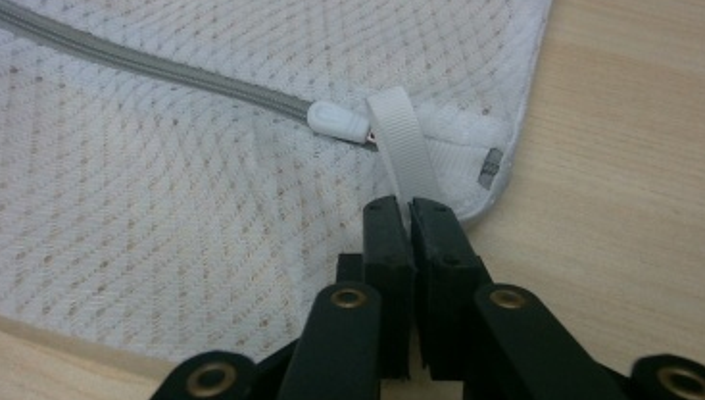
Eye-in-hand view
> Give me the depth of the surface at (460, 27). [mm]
I'd say 144 millimeters.
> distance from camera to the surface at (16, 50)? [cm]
It's 14.7 centimeters away.
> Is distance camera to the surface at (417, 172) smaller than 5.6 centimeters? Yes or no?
No.
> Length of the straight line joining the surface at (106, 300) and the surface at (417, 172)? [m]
Looks like 0.090 meters.
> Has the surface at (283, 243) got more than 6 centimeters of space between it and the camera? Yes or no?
Yes.
